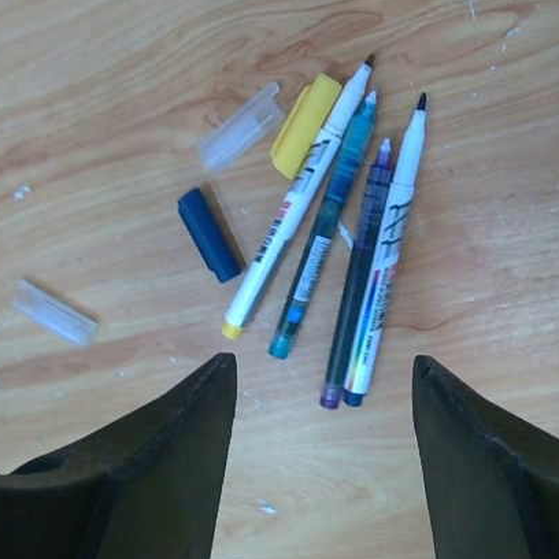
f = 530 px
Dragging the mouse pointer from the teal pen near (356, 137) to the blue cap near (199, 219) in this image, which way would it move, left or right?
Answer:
left
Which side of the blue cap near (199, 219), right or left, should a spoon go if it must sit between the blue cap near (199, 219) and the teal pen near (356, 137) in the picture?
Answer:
right
